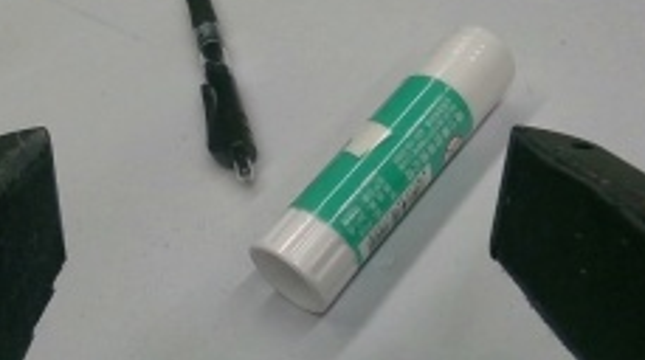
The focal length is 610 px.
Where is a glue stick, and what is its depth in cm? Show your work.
Position in the image: (342, 217)
Edge pixels: (355, 135), (420, 193)
Apparent size = sqrt((420 - 355)^2 + (193 - 135)^2) = 87 px
Real size ≈ 2.4 cm
Depth = focal length * real size / apparent size = 610 * 2.4 / 87 = 16.8 cm
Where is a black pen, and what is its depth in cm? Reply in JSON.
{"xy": [229, 133], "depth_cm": 21.3}
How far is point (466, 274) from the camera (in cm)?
16.0
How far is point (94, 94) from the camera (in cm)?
27.0
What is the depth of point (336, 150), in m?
0.204
